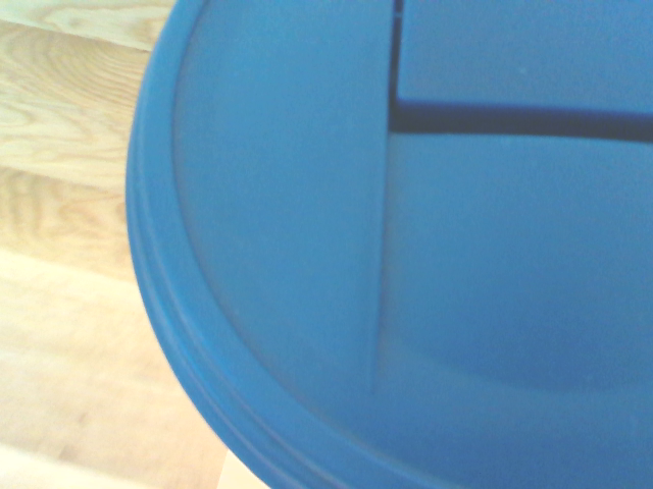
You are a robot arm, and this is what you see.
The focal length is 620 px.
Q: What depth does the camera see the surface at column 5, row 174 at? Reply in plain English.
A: Close to 382 mm.
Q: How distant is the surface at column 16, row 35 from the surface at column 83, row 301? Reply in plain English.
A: About 193 mm.
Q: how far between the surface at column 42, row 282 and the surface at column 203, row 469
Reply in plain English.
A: Best guess: 142 mm.
